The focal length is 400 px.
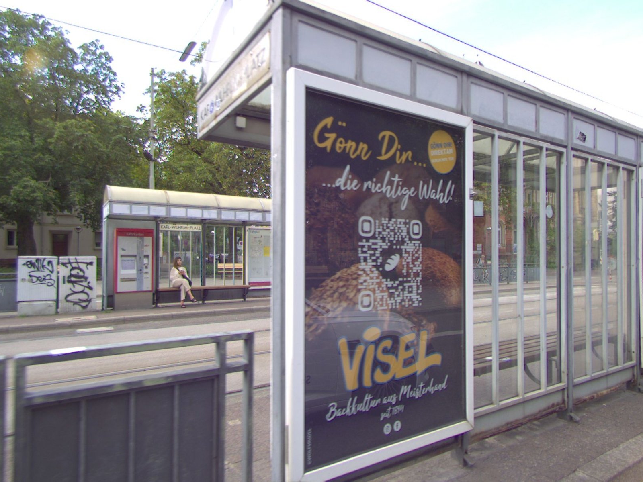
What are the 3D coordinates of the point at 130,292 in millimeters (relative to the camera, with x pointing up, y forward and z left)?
(-1242, 9760, 4846)

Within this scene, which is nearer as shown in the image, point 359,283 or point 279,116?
point 279,116

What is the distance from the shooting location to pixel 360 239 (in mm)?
2119

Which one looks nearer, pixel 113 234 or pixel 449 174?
pixel 449 174

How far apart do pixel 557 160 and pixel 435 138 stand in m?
1.47

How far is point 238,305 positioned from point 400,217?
794 centimetres

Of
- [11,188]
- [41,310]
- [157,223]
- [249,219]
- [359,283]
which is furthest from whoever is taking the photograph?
[11,188]

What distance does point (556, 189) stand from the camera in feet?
10.4

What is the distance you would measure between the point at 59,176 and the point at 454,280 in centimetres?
2398

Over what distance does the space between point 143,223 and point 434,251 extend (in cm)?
910

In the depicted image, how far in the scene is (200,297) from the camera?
36.5 feet

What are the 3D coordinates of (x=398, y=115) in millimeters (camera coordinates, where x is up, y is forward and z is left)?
(662, 2205, -421)

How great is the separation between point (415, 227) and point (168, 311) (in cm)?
770

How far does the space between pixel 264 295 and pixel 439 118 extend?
9.66 m

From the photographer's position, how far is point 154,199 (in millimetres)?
9310

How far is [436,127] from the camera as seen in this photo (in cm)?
241

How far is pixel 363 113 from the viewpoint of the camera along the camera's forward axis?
2121 mm

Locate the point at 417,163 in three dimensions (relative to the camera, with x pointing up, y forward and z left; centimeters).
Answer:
(43, 233, -55)

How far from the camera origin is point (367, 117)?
215 cm

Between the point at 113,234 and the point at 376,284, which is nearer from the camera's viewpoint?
the point at 376,284

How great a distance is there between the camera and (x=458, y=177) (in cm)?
244

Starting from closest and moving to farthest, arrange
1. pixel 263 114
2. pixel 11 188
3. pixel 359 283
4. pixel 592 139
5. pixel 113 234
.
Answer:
pixel 263 114 < pixel 359 283 < pixel 592 139 < pixel 113 234 < pixel 11 188

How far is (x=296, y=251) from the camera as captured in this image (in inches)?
71.3
